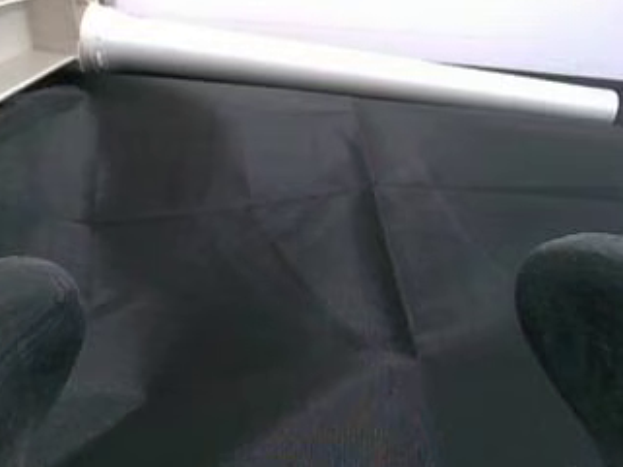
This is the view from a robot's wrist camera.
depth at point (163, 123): 41.3 cm
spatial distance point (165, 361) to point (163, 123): 23.4 cm
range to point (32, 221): 27.6 cm
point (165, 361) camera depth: 20.2 cm
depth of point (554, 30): 60.0 cm
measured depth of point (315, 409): 18.7 cm
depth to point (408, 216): 31.6 cm
